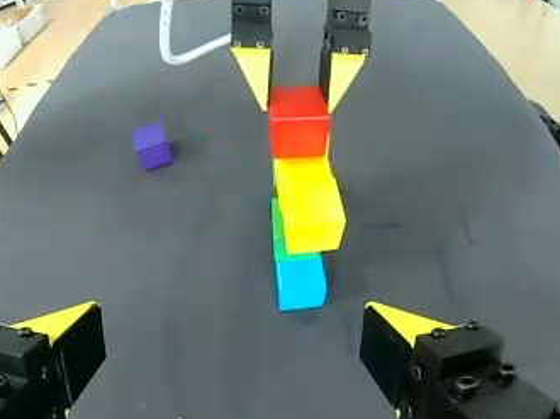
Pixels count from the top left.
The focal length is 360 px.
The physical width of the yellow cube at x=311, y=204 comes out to 3.2 centimetres.
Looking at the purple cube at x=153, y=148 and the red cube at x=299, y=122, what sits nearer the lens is the red cube.
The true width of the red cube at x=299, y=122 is 3.2 centimetres.
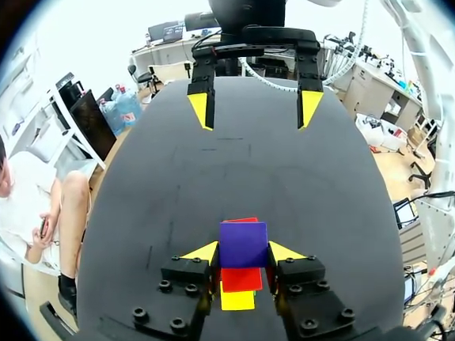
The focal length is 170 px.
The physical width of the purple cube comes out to 3.1 centimetres.
